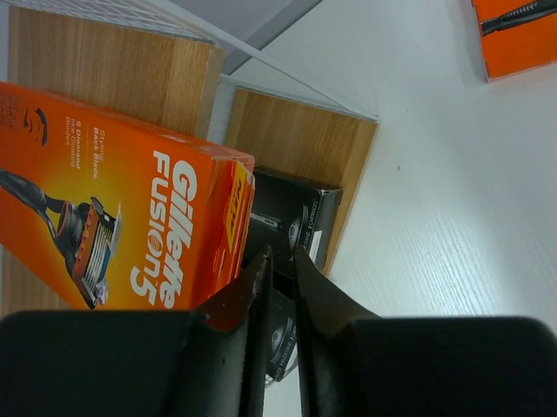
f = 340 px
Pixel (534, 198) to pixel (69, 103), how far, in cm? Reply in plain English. The straight-line distance between pixel (534, 198) and pixel (69, 103) is 35.1 cm.
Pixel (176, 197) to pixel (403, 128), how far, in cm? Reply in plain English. The straight-line distance between pixel (176, 197) and pixel (403, 128) is 28.6 cm.
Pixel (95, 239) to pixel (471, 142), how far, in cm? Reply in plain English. The straight-line distance between pixel (95, 239) and pixel (471, 142) is 31.6 cm.
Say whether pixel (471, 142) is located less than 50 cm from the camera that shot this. Yes.
